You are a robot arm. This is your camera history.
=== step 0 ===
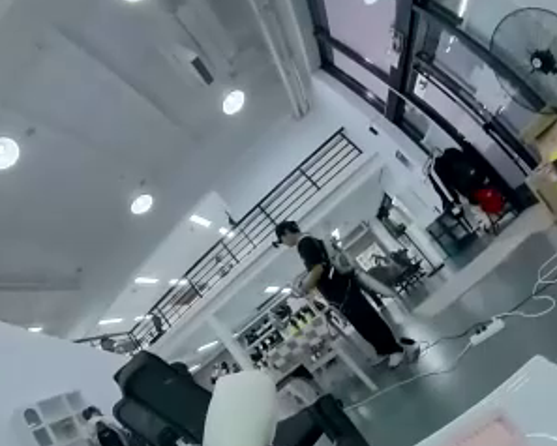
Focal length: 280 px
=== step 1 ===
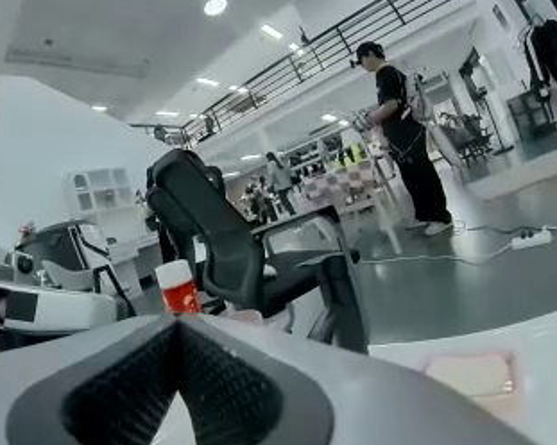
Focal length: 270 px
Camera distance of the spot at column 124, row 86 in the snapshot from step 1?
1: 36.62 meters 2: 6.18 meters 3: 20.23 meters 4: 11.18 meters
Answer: 2
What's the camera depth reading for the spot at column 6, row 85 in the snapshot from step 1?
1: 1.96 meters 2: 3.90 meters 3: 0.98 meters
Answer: 1
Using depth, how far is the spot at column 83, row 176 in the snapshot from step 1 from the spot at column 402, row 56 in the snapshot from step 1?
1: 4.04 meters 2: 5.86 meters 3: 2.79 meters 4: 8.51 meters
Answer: 2
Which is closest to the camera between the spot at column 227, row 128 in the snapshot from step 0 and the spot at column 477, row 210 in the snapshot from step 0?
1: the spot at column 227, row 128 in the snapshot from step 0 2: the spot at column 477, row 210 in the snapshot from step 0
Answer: 2
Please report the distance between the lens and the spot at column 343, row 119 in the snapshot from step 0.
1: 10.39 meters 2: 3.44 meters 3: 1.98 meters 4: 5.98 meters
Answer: 4
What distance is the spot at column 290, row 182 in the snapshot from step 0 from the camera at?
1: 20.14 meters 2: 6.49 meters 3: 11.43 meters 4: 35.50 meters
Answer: 2
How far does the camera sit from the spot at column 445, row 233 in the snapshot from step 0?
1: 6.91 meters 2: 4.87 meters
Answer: 2
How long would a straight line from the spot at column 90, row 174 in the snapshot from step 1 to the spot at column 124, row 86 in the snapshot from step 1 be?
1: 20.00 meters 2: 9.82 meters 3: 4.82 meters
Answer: 3
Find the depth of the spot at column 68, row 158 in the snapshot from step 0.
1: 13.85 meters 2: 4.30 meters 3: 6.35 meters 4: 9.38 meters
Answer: 2
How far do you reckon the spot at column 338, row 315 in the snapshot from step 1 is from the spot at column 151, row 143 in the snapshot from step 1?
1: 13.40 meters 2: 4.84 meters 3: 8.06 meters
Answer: 2
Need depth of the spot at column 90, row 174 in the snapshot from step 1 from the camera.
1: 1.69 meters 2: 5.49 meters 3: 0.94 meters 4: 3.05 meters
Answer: 4
